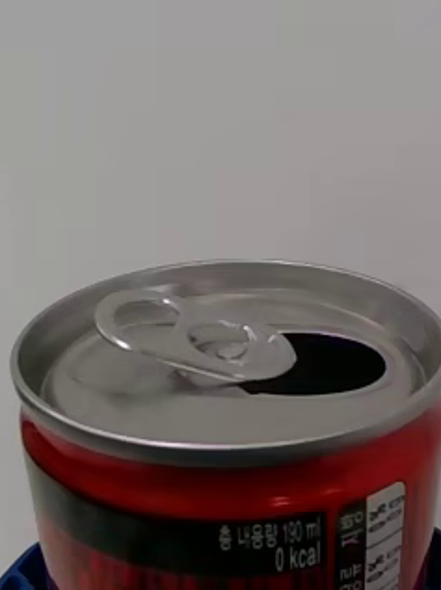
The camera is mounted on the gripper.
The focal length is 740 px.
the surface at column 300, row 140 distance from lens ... 21.0 centimeters
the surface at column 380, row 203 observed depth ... 19.9 centimeters
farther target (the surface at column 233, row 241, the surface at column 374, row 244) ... The surface at column 233, row 241
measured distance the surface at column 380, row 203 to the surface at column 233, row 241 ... 5.5 centimeters
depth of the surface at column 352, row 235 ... 20.7 centimeters
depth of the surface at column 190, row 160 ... 24.0 centimeters
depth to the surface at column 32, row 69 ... 28.1 centimeters
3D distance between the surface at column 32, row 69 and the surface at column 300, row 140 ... 12.5 centimeters
